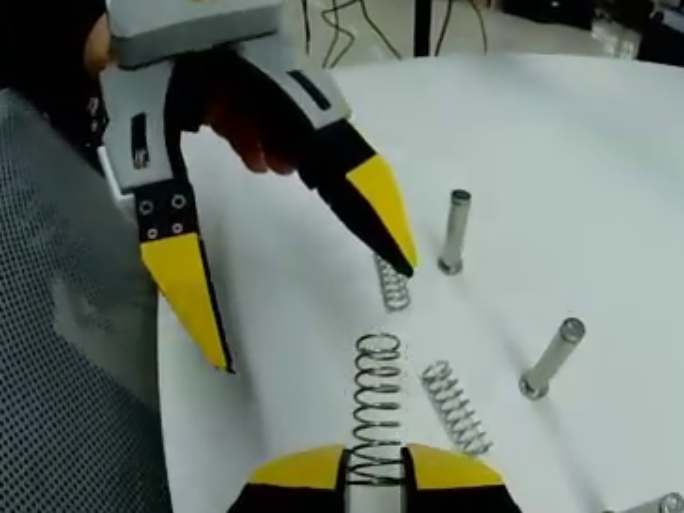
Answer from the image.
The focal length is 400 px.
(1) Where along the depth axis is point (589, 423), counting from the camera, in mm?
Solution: Approximately 165 millimetres.
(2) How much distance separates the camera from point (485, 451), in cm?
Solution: Approximately 16.4 centimetres.
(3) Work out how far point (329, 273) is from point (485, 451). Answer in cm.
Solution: Approximately 14.4 centimetres.
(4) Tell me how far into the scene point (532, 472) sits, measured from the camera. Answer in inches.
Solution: Approximately 6.0 inches.
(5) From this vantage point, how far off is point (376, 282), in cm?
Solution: Approximately 24.6 centimetres.
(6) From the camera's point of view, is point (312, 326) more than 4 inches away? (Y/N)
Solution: Y.
